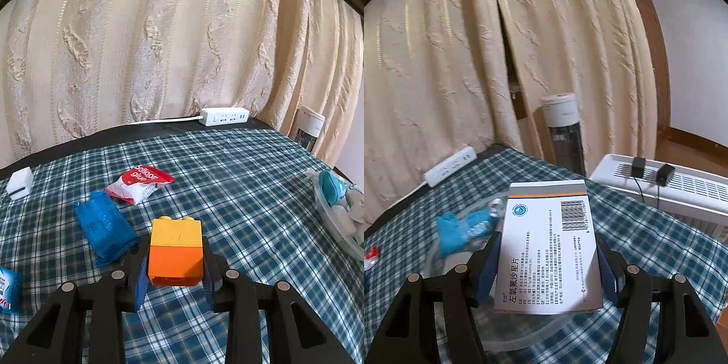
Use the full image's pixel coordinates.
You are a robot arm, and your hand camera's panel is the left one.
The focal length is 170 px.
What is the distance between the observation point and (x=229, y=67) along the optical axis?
0.395 meters

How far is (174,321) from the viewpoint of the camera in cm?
11.1

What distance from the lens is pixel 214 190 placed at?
0.807 ft

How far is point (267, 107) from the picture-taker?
53.4cm

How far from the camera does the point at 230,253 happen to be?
168 mm

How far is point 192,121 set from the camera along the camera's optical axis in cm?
45.4

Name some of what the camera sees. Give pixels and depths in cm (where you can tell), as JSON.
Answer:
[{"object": "blue pouch", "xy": [104, 227], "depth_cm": 15.8}, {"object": "small white box", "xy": [20, 183]}, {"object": "clear plastic bowl", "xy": [349, 240]}, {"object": "white power strip", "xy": [224, 116], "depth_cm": 46.3}, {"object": "checked tablecloth", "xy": [245, 196], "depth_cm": 24.3}]

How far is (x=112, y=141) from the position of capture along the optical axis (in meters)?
0.343

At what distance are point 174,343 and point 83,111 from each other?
422 mm

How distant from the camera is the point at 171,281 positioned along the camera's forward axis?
9.2 centimetres

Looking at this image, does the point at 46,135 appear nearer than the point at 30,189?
No

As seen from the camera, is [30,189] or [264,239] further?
[30,189]

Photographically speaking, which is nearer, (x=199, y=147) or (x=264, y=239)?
(x=264, y=239)

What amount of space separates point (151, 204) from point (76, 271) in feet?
0.405

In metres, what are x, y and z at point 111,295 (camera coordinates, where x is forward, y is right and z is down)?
(0.057, -0.030, 0.047)

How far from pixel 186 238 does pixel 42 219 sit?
0.676ft

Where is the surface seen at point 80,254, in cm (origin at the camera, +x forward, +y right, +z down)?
(15.0, -10.9, 7.6)

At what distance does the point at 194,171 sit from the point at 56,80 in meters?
0.337
